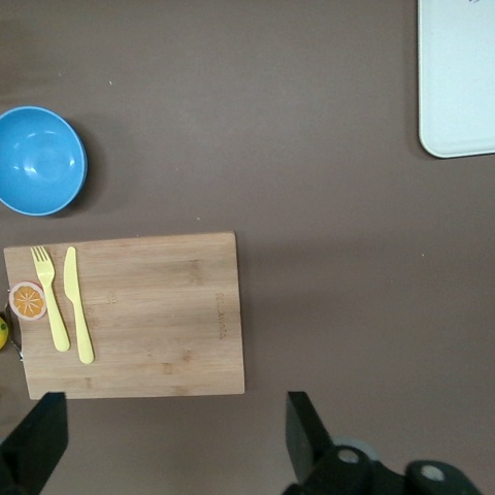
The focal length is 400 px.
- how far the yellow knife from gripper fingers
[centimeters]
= 44.0
